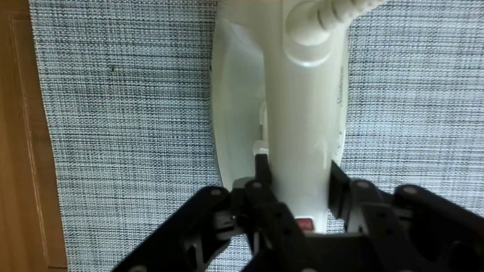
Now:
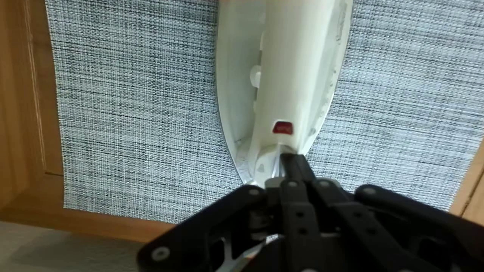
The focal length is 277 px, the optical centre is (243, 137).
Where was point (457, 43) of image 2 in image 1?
[451, 86]
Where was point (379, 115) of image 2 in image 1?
[388, 164]
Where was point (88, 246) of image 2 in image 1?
out of view
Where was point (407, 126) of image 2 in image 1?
[418, 172]
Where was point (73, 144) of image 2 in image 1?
[76, 234]
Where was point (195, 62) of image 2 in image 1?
[194, 137]
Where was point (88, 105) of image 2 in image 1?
[89, 192]
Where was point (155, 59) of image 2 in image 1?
[154, 139]
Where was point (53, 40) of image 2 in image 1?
[51, 134]
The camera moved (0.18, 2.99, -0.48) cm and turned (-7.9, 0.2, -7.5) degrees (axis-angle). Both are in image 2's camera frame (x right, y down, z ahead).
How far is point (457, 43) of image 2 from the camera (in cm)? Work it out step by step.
Same point in image 1: (451, 86)
Lens distortion: small
With the camera's turn undone = (451, 86) rotated by (7.9, -0.2, 7.5) degrees = (463, 74)
Parallax in y = 74 - 43 = 31 px
Pixels from centre = 74 - 137 = -63 px
Depth = (focal length * move down - pixels from centre * move ahead) / parallax = (277 * 2.99 - (-63) * (-0.48)) / 31 = (828.23 - 30.24) / 31 = 797.99 / 31 = 25.7 cm
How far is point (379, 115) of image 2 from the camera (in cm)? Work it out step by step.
Same point in image 1: (388, 164)
Lens distortion: small
With the camera's turn undone = (388, 164) rotated by (7.9, -0.2, 7.5) degrees = (383, 144)
Parallax in y = 144 - 115 = 29 px
Pixels from centre = 144 - 137 = 7 px
Depth = (focal length * move down - pixels from centre * move ahead) / parallax = (277 * 2.99 - 7 * (-0.48)) / 29 = (828.23 - (-3.36)) / 29 = 831.59 / 29 = 28.7 cm
